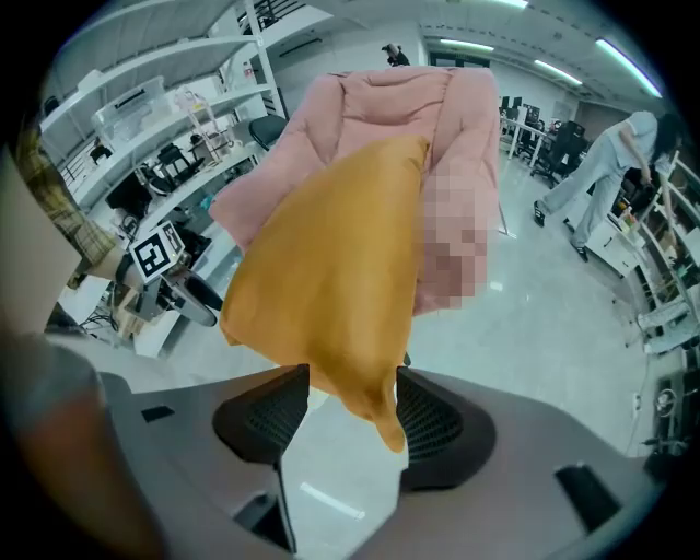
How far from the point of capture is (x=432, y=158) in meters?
0.37

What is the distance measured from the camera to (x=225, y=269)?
1.01 m

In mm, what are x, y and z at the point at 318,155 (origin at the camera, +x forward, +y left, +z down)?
(495, 110, -461)

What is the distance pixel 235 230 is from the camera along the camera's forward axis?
1.270 feet

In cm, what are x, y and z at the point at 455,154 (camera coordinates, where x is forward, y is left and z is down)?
(24.2, -20.9, -25.8)

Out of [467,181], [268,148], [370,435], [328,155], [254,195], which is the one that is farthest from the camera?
[268,148]

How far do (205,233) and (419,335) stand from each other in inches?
66.62

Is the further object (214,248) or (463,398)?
(214,248)

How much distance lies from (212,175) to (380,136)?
37.88 inches

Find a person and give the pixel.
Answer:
(595, 165)

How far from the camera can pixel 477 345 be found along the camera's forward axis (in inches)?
22.71

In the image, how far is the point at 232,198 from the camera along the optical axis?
0.35 metres

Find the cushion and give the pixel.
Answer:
[327, 253]

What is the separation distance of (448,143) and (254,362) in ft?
3.78

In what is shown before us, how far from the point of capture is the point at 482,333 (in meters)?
0.60

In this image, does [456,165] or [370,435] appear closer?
[456,165]

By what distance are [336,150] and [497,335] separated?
101.0 cm

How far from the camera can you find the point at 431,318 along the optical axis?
68.4cm

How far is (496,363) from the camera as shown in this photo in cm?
51.8
